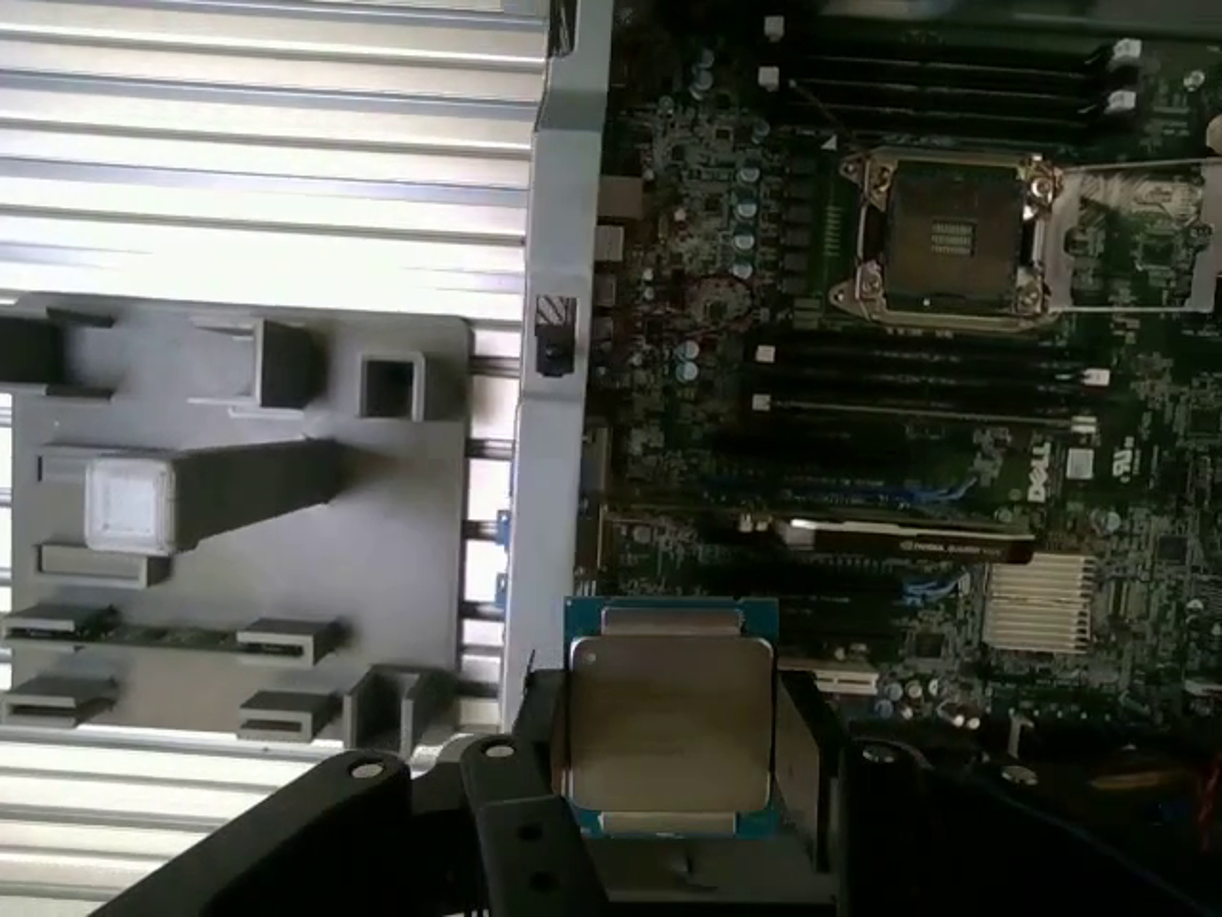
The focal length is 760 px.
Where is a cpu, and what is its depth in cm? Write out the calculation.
Pixel: (669, 717)
Endpoints: (669, 600), (669, 835)
Size in pixels = 835 - 600 = 235 px
Real size ≈ 4.9 cm
Distance from the camera = focal length × real size / size in pixels = 760 × 4.9 / 235 = 15.8 cm
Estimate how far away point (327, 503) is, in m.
0.36
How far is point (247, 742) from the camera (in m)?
0.38
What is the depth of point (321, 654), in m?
0.35
